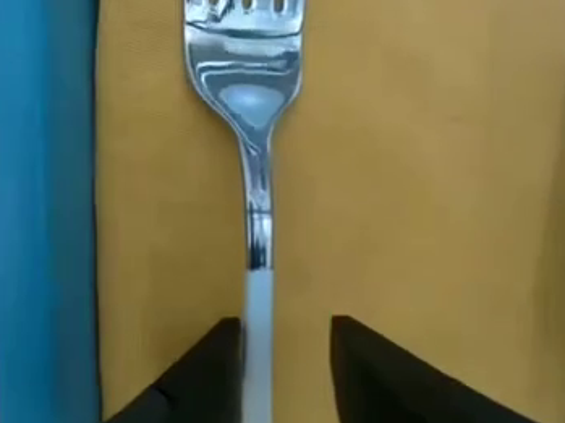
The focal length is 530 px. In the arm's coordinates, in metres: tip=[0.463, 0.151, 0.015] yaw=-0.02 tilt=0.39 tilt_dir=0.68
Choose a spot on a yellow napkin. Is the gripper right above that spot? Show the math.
Yellow napkin: pixel (431, 138)
Spot straight below the gripper: (280, 334)
Offset right in the image ≈ 0.036 m
Offset up in the image ≈ 0.041 m
Image right, in the arm's axes = (cos(yaw), sin(yaw)) = (cos(-0.02), sin(-0.02)) = (1.000, -0.020)
Image up, in the arm's axes = (-sin(yaw), cos(yaw)) = (0.020, 1.000)
Move = offset right × image right + offset up × image up = 0.036 × (1.000, -0.020) + 0.041 × (0.020, 1.000) = (0.037, 0.040) m
New position = tip + move = (0.463, 0.151) + (0.037, 0.040) = (0.500, 0.191) m
Length of the move = √(0.037² + 0.040²) = 0.054 m
Lined up (within 0.02 m)? 0.054 ≥ 0.02, so no
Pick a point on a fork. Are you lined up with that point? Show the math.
Fork: pixel (245, 55)
Spot straight below the gripper: (280, 334)
Offset right in the image ≈ -0.008 m
Offset up in the image ≈ 0.055 m
Image right, in the arm's axes = (cos(yaw), sin(yaw)) = (cos(-0.02), sin(-0.02)) = (1.000, -0.020)
Image up, in the arm's axes = (-sin(yaw), cos(yaw)) = (0.020, 1.000)
Move = offset right × image right + offset up × image up = -0.008 × (1.000, -0.020) + 0.055 × (0.020, 1.000) = (-0.007, 0.055) m
New position = tip + move = (0.463, 0.151) + (-0.007, 0.055) = (0.456, 0.206) m
Length of the move = √((-0.007)² + 0.055²) = 0.055 m
Lined up (within 0.02 m)? 0.055 ≥ 0.02, so no
